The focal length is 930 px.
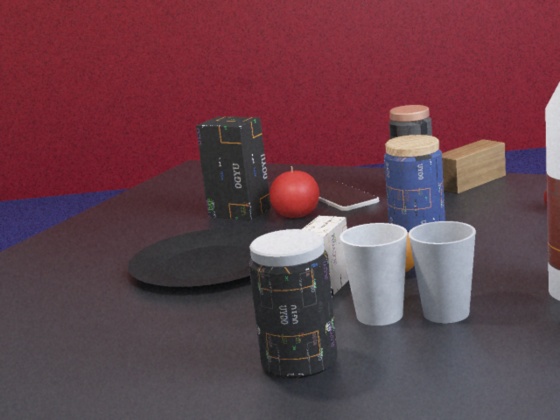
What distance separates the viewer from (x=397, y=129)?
153.8 centimetres

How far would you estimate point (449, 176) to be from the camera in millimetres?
1576

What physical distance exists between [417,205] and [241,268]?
0.283 meters

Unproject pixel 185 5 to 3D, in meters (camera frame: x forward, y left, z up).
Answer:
(4.462, 0.457, 0.984)

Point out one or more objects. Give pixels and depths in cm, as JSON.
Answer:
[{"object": "block", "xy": [472, 165], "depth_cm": 158.3}]

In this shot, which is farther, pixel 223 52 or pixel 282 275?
pixel 223 52

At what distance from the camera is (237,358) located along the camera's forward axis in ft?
3.528

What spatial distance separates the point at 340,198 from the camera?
159.4 cm

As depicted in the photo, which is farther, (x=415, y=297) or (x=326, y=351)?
(x=415, y=297)

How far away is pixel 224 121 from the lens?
5.113 ft

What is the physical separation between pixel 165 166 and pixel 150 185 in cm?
289.8

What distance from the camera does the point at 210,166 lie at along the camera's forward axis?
1562 millimetres

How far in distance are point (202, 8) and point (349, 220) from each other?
10.365 feet

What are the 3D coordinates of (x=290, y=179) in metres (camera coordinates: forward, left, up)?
(1.509, -0.018, 0.049)

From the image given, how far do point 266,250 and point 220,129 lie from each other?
577 mm

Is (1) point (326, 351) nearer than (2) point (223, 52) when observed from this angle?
Yes

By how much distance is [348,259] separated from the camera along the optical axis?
110.2 centimetres

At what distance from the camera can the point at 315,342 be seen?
100.0cm
